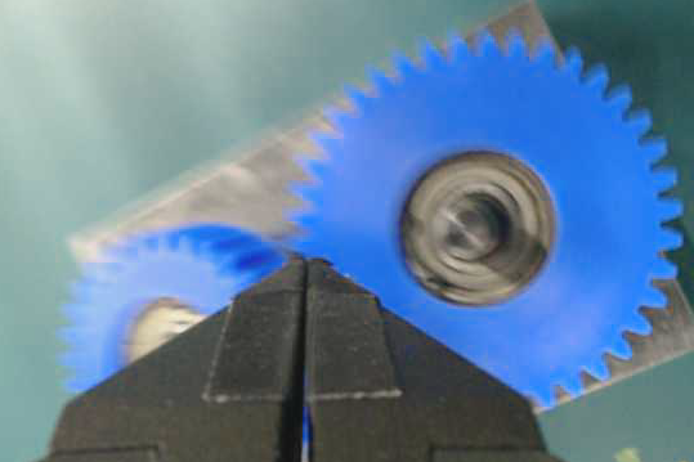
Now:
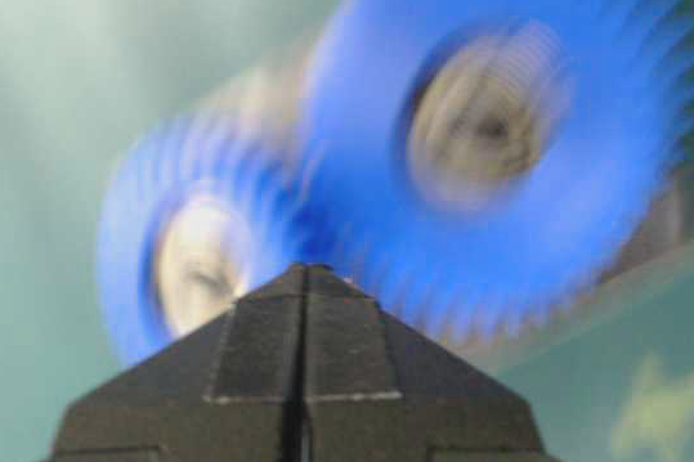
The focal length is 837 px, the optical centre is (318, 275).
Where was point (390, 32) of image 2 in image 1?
[395, 122]
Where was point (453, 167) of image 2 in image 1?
[454, 266]
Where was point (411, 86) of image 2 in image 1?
[413, 179]
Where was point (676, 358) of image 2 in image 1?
[656, 442]
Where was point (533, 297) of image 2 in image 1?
hidden
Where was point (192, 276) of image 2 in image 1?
hidden
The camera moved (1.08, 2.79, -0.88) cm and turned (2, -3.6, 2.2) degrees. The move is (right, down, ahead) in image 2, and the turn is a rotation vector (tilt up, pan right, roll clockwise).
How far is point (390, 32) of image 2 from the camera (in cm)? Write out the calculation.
In image 1: (395, 122)
Lens distortion: small
With the camera's turn undone = (395, 122) rotated by (-2, 3.6, -2.2) degrees = (442, 147)
Disparity in y = 147 − 32 = 115 px
Pixels from centre = 147 − 275 = -128 px
Depth = (focal length × move down − pixels from centre × move ahead) / disparity = (837 × 2.79 − (-128) × (-0.88)) / 115 = (2335.23 − 112.64) / 115 = 2222.59 / 115 = 19.3 cm
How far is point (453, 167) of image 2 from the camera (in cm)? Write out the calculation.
In image 1: (454, 266)
Lens distortion: small
With the camera's turn undone = (454, 266) rotated by (-2, 3.6, -2.2) degrees = (509, 289)
Disparity in y = 289 − 167 = 122 px
Pixels from centre = 289 − 275 = 14 px
Depth = (focal length × move down − pixels from centre × move ahead) / disparity = (837 × 2.79 − 14 × (-0.88)) / 122 = (2335.23 − (-12.32)) / 122 = 2347.55 / 122 = 19.2 cm
